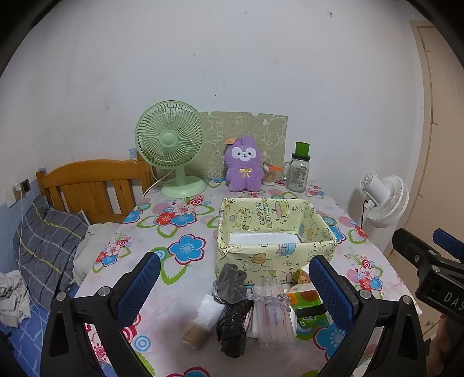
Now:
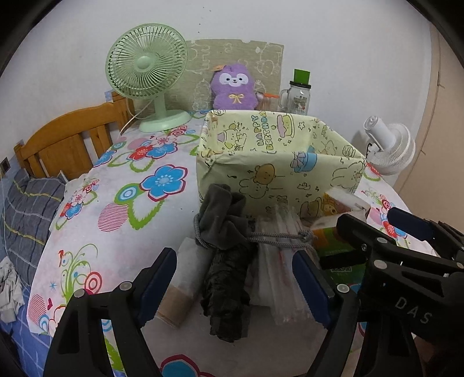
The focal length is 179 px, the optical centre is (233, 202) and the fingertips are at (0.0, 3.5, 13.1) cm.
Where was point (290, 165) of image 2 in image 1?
[276, 252]
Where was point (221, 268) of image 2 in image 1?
[229, 314]
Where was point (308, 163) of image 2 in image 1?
[289, 251]
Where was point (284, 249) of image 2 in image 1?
[268, 305]
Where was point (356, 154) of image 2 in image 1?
[331, 235]
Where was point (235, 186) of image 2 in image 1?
[240, 265]
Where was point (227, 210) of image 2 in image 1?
[235, 281]
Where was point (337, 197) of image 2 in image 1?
[308, 272]
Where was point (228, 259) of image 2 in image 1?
[234, 309]
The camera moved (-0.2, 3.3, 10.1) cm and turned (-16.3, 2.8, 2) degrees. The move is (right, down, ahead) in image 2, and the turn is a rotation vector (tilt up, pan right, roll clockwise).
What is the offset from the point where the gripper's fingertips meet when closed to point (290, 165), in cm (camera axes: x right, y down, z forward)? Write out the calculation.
Same point in image 1: (276, 252)
Lens distortion: too large to triangulate
Depth ≈ 16.0 cm
Right of the camera ≈ 5.4 cm
Down from the camera ≈ -3.5 cm
Offset = (right, down, depth) − fingertips = (5.4, -3.5, 16.0) − (0.0, 3.5, 13.1) = (5.4, -7.0, 2.9) cm
Between the fingers? no
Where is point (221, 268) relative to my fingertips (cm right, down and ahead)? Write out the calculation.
Same point in image 1: (229, 314)
Lens distortion: too large to triangulate
Depth ≈ 12.9 cm
Right of the camera ≈ -0.9 cm
Down from the camera ≈ 5.0 cm
Offset = (right, down, depth) − fingertips = (-0.9, 5.0, 12.9) − (0.0, 3.5, 13.1) = (-0.9, 1.5, -0.2) cm
Between the fingers? maybe
